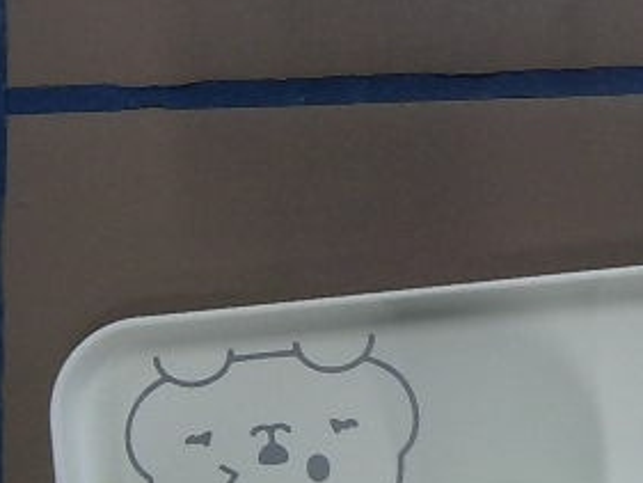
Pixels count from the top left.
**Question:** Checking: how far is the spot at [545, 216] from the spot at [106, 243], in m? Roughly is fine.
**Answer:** 0.15

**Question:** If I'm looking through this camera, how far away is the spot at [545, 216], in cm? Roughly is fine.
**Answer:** 36

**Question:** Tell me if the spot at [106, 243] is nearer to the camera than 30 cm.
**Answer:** No

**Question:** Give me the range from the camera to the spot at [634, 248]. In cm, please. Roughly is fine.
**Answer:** 35

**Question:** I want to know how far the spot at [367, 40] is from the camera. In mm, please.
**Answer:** 370

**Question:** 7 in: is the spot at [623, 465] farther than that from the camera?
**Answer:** Yes

